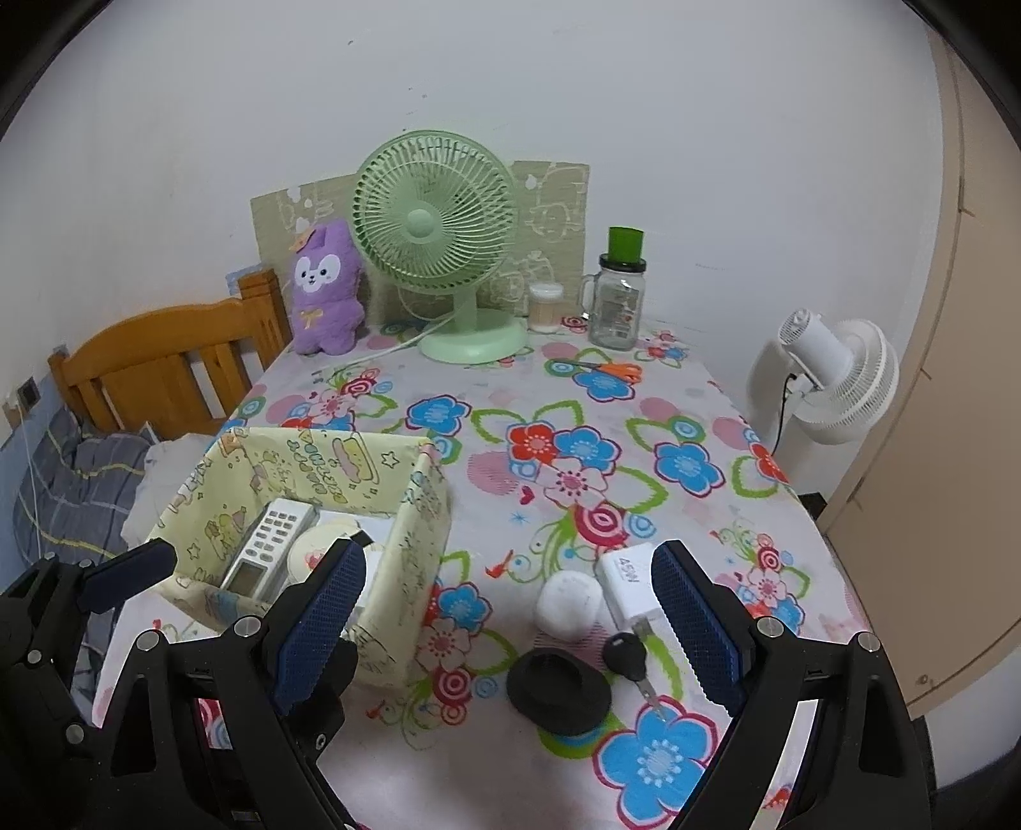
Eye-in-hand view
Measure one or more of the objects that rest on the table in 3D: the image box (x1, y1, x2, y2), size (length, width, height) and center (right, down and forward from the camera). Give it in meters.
black oval object: [507, 647, 611, 736], [0.068, 0.047, 0.017], [0.031, 0.176, 0.201] m

